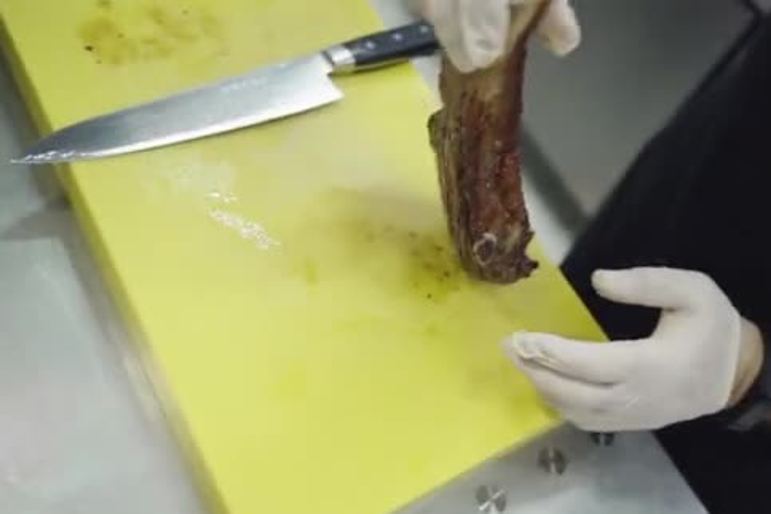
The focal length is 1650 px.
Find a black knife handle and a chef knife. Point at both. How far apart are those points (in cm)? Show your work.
Black knife handle: pixel (383, 48), depth ≈ 135.1 cm
Chef knife: pixel (233, 99), depth ≈ 129.1 cm
Difference across the image ≈ 12.4 cm
Depth difference = 135.1 − 129.1 = 6.0 cm
Straight-line distance = √(difference across the image² + depth difference²) = √(12.4² + 6.0²) = 13.8 cm
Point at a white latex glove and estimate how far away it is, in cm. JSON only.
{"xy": [645, 364], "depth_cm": 114.7}
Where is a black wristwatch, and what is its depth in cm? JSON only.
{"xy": [763, 383], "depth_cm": 118.2}
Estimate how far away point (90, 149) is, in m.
1.24
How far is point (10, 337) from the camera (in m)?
1.22
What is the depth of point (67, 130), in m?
1.25
